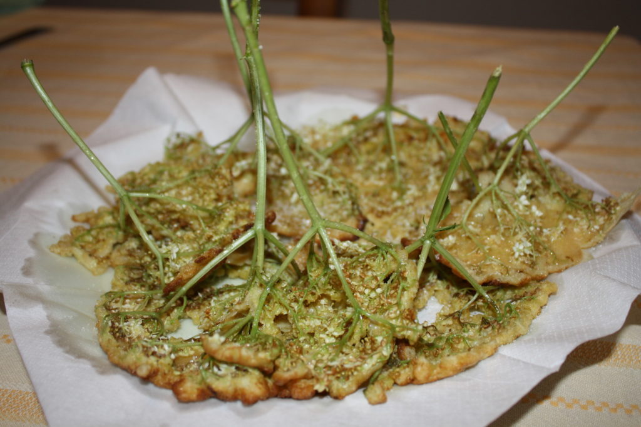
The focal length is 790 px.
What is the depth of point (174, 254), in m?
0.344
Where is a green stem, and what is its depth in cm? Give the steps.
Location: (96, 163)
Opposite edges: (23, 61), (163, 284)
Span in the image = sqrt((163 - 23)^2 + (284 - 61)^2) = 263 px
Real span: about 11.0 cm
Distance = focal length * real span / span in the image = 790 * 11.0 / 263 = 33.0 cm
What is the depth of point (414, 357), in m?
0.305
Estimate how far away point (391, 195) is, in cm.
40.9
